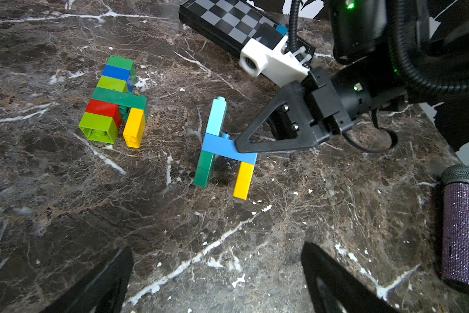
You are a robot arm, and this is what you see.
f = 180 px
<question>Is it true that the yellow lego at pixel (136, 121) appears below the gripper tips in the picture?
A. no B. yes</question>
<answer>A</answer>
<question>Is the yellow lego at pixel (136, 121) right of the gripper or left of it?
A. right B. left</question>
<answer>B</answer>
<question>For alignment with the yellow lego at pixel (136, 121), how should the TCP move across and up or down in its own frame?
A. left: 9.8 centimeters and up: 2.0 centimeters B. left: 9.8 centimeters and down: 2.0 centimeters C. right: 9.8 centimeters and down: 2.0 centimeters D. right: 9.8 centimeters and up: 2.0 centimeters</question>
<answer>A</answer>
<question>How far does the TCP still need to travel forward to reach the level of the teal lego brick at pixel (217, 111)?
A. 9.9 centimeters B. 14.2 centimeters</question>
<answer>B</answer>
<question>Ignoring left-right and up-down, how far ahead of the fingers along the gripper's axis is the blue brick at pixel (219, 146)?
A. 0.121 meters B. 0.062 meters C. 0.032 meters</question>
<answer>A</answer>
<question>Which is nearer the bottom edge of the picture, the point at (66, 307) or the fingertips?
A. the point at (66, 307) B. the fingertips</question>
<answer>A</answer>
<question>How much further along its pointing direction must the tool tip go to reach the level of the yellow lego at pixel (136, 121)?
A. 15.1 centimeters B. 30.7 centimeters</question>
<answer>A</answer>
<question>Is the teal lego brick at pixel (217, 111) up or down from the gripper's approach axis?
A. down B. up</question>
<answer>B</answer>
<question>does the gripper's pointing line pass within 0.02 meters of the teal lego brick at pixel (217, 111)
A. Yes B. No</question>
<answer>B</answer>
